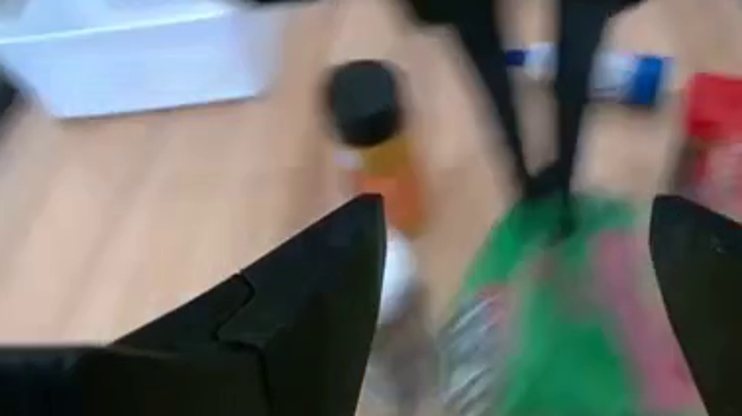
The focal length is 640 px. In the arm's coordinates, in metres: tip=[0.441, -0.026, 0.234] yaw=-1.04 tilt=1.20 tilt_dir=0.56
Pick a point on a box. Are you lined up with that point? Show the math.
Box: at (562, 318)
Where the gripper would land if it went straight down: (524, 325)
Error right in the picture ≈ 0.008 m
Error up in the picture ≈ 0.001 m
Picture right, in the arm's axes = (cos(yaw), sin(yaw)) = (cos(-1.04), sin(-1.04)) = (0.506, -0.862)
Picture up, in the arm's axes = (-sin(yaw), cos(yaw)) = (0.862, 0.506)
Move = error right × picture right + error up × picture up = 0.008 × (0.506, -0.862) + 0.001 × (0.862, 0.506) = (0.005, -0.006) m
New position = tip + move = (0.441, -0.026) + (0.005, -0.006) = (0.446, -0.032) m
Length of the move = √(0.005² + (-0.006)²) = 0.008 m
Lined up (within 0.02 m)? 0.008 < 0.02, so yes
